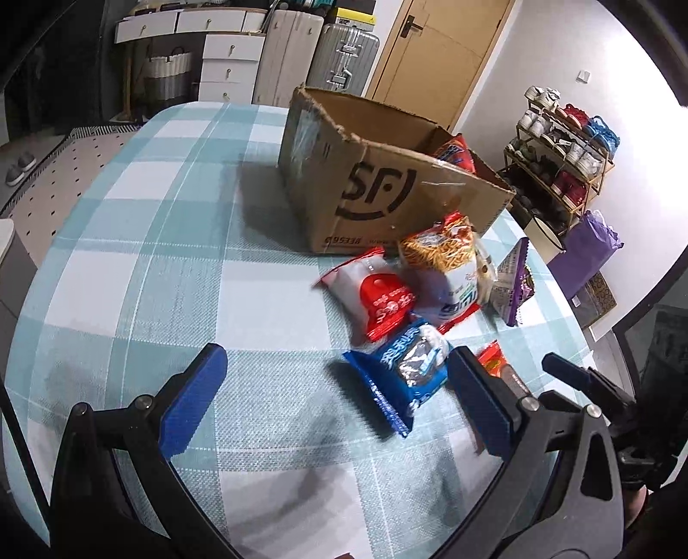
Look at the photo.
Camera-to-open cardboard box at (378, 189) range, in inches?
7.1 inches

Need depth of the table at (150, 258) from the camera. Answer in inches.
6.7 inches

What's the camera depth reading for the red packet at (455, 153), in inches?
8.7 inches

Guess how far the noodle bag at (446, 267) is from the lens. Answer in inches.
7.0 inches

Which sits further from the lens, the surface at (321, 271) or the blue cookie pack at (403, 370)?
the surface at (321, 271)

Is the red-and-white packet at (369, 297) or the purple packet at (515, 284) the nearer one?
the red-and-white packet

